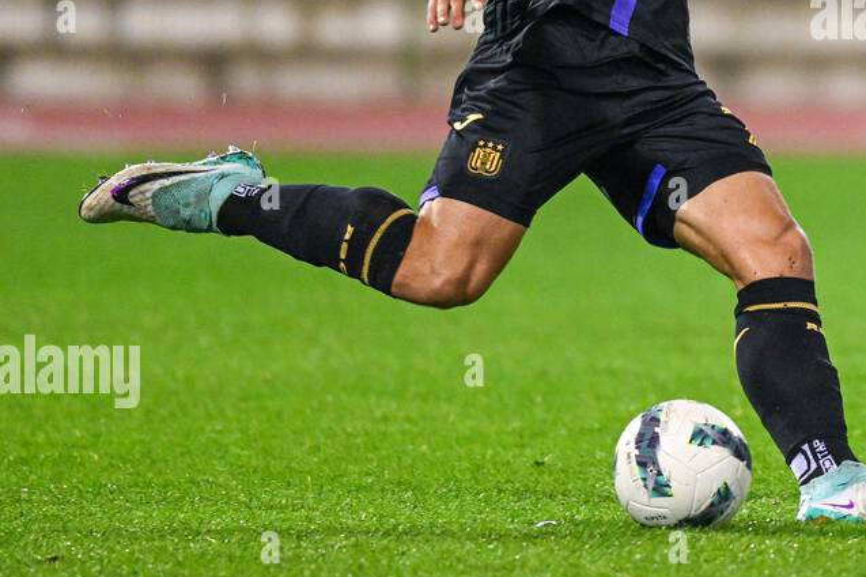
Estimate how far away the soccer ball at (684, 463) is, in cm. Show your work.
Endpoints: (613, 463), (753, 463)
Physical size ~ 25.3 cm
Size in the image = 753 - 613 = 140 px
Focal length ~ 5020 px
Depth = focal length * physical size / size in the image = 5020 * 25.3 / 140 = 907.2 cm
